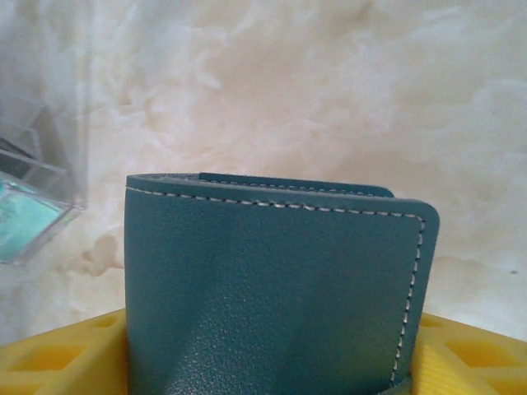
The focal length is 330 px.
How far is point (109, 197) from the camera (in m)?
0.23
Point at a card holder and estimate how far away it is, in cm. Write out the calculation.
Pixel: (272, 288)
Edges: (125, 283), (426, 283)
Apparent span = 426 - 125 = 301 px
Actual span ≈ 5.9 cm
Depth = focal length · actual span / apparent span = 330 · 5.9 / 301 = 6.5 cm
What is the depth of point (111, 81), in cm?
22.0
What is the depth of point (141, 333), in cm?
6.6
